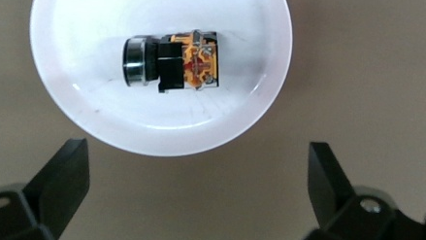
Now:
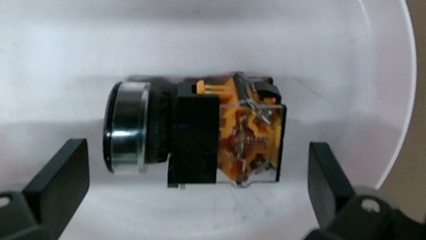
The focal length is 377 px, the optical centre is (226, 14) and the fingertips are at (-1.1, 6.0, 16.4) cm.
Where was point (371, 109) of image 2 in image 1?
[274, 47]
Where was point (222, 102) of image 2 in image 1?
[184, 45]
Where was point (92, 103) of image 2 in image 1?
[115, 52]
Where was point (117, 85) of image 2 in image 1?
[128, 40]
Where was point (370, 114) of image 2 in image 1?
[274, 50]
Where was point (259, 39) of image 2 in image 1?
[206, 10]
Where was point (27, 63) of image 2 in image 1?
[77, 32]
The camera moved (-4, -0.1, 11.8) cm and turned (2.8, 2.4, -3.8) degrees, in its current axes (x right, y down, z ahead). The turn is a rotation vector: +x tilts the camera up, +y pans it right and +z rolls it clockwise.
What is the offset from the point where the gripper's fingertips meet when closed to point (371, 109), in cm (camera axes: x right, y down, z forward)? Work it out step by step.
Same point in image 1: (274, 47)
Lens distortion: small
Without the rotation = (274, 47) rotated by (-2.8, -2.4, 3.8) degrees = (255, 68)
Shift in x = 255 - 371 = -116 px
Pixels from centre = 255 - 226 = 29 px
Depth = (focal length * move right - pixels from centre * move ahead) / shift = (377 * (-4) - 29 * 11.8) / (-116) = (-1508 - 342.2) / (-116) = -1850.2 / (-116) = 16.0 cm
Right of the camera = (x - centre x) * depth / focal length = (371 - 226) * 16.0 / 377 = 6.2 cm
Down from the camera = (y - centre y) * depth / focal length = (109 - 14) * 16.0 / 377 = 4.0 cm
Offset = (right, down, depth) - fingertips = (6.2, 4.0, 16.0) - (-1.1, 6.0, 16.4) = (7.3, -2.0, -0.4) cm
Is that point where the fingertips would close? no
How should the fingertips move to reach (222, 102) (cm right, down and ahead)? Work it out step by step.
Same point in image 1: (184, 45)
Lens distortion: small
Without the rotation = (184, 45) rotated by (-2.8, -2.4, 3.8) degrees = (165, 60)
Shift in x = 165 - 222 = -57 px
Pixels from centre = 165 - 226 = -61 px
Depth = (focal length * move right - pixels from centre * move ahead) / shift = (377 * (-4) - (-61) * 11.8) / (-57) = (-1508 - (-719.8)) / (-57) = -788.2 / (-57) = 13.8 cm
Right of the camera = (x - centre x) * depth / focal length = (222 - 226) * 13.8 / 377 = -0.1 cm
Down from the camera = (y - centre y) * depth / focal length = (102 - 14) * 13.8 / 377 = 3.2 cm
Offset = (right, down, depth) - fingertips = (-0.1, 3.2, 13.8) - (-1.1, 6.0, 16.4) = (1.0, -2.8, -2.6) cm
Is that point where the fingertips would close? no
